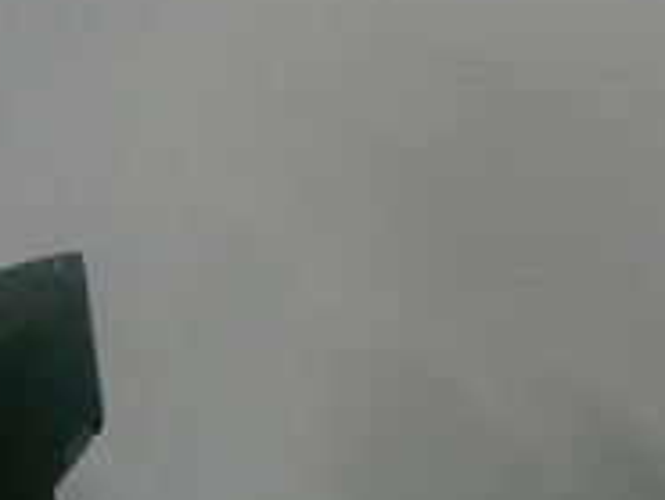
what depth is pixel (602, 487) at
approx. 12.4cm
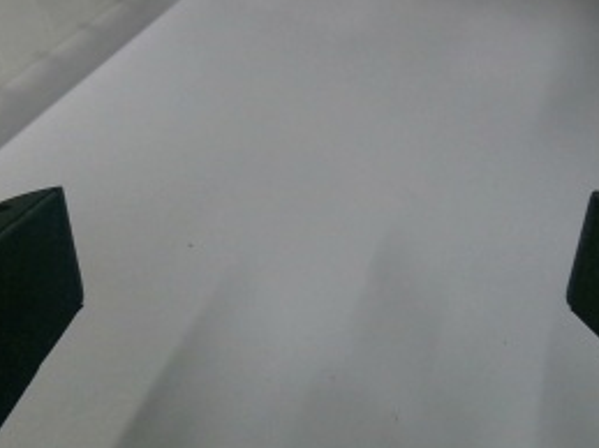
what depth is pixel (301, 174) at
approx. 17.2cm
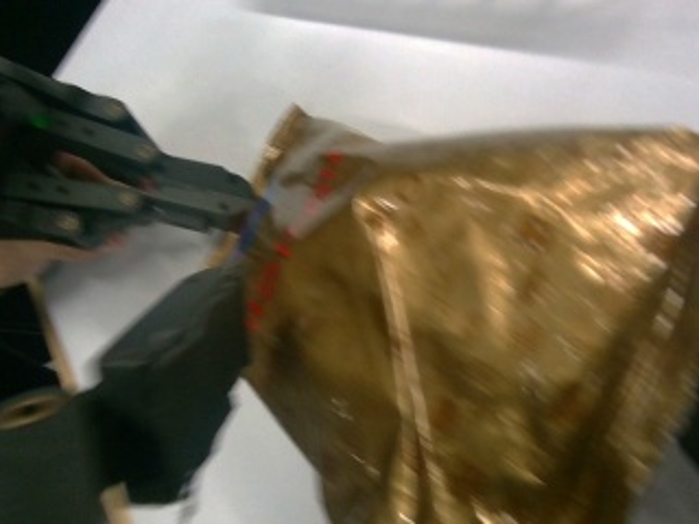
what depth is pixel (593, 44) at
approx. 13.8cm
